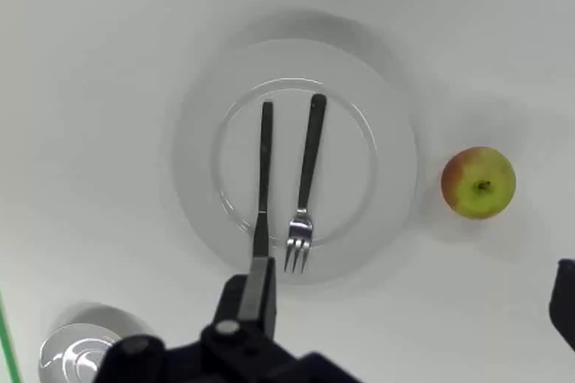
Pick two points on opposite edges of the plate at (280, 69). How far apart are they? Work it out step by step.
Physical span ≈ 25.8 cm
Opposite edges: (172, 160), (417, 160)
Apparent span = 417 − 172 = 245 px
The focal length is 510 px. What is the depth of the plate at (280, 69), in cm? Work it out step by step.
Distance = focal length × physical span / apparent span = 510 × 25.8 / 245 = 53.7 cm
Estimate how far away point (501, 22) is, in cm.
48.2
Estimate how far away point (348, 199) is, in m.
0.538
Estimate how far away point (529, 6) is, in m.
0.476
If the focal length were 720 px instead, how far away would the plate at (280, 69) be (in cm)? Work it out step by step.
Distance = focal length × physical span / apparent span = 720 × 25.8 / 245 = 75.8 cm
